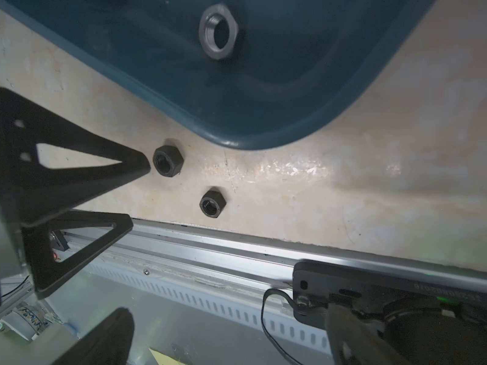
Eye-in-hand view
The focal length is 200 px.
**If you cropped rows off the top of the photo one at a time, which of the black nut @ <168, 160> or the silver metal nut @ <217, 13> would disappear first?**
The silver metal nut

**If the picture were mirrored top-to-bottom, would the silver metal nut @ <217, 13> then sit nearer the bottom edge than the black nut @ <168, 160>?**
Yes

